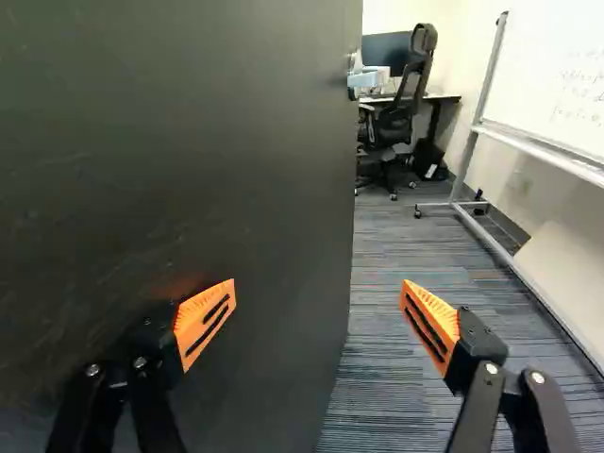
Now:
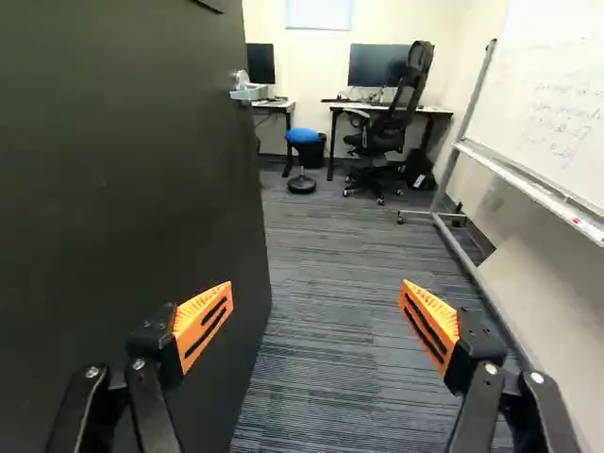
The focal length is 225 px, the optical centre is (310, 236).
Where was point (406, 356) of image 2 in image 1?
hidden
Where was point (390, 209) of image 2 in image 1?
[405, 204]
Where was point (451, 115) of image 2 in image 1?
[459, 99]
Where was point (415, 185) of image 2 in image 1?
[427, 176]
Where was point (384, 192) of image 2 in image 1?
[396, 187]
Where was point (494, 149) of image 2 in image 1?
[520, 127]
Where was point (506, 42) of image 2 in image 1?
[517, 15]
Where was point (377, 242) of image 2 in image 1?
[398, 240]
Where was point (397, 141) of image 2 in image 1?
[405, 131]
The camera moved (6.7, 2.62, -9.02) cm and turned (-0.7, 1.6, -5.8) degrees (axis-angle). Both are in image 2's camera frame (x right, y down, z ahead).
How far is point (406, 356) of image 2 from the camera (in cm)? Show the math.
Match in image 1: hidden, so can't triangulate
Estimated depth: about 102.1 cm
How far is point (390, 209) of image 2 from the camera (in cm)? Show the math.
Match in image 1: (405, 204)
Lens distortion: small
With the camera's turn undone = (405, 204) rotated by (0.7, -1.6, 5.8) degrees = (401, 211)
Disparity in x = 401 - 390 = 11 px
Pixels from centre = 401 - 310 = 91 px
Depth = (focal length * move right - pixels from centre * move ahead) / disparity = (225 * 6.7 - 91 * (-9.02)) / 11 = (1507.5 - (-820.82)) / 11 = 2328.32 / 11 = 211.7 cm
